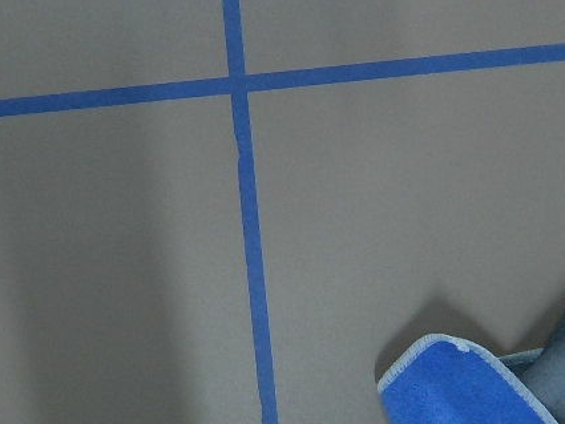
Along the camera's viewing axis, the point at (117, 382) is 37 cm out.
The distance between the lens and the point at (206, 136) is 36 cm.
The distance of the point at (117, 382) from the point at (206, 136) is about 16 cm.
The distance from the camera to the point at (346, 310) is 37 cm.
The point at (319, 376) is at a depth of 38 cm.
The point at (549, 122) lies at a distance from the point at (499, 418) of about 17 cm.
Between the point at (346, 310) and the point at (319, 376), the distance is 4 cm.
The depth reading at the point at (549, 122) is 37 cm.
